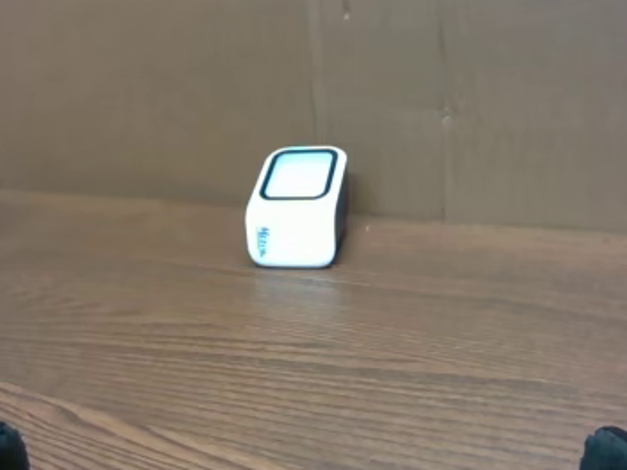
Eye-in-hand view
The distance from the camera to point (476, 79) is 571 millimetres.
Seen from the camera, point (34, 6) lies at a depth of 788 millimetres.
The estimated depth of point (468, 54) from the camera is 564 millimetres.
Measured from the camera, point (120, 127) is 808 millimetres away.
